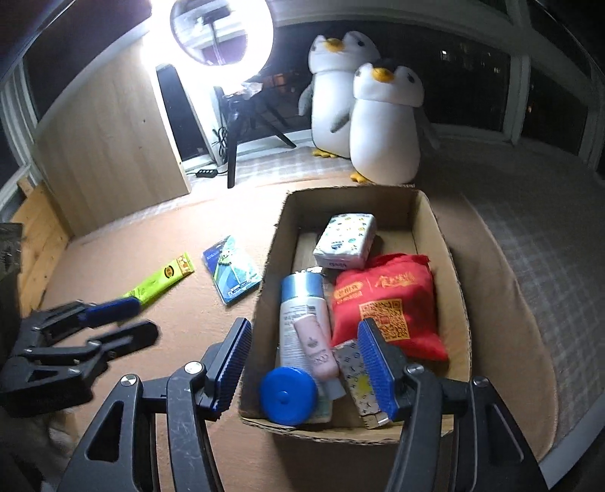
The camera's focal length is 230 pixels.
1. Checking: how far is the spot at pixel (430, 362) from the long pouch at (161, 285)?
Roughly 35.0 cm in a straight line.
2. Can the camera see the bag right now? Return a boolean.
true
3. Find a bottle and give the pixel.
(303, 303)
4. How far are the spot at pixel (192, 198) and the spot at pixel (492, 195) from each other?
Somewhere around 61.4 cm.
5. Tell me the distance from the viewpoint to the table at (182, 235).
36.8 cm from the camera.
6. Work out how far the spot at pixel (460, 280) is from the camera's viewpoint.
About 23.7 cm.
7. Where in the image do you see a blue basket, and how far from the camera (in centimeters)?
This image doesn't seem to have a blue basket in it.
